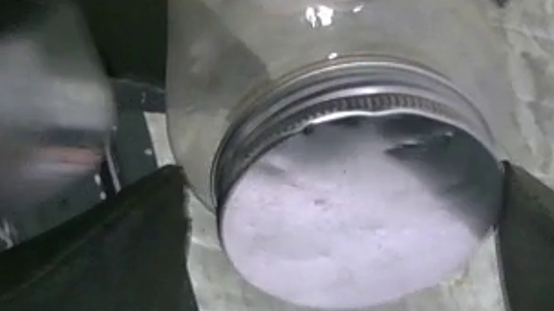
From the image, the width of the silvery round cap is estimated at 5.0 cm.
The range from the camera to the silvery round cap is 12.6 cm.
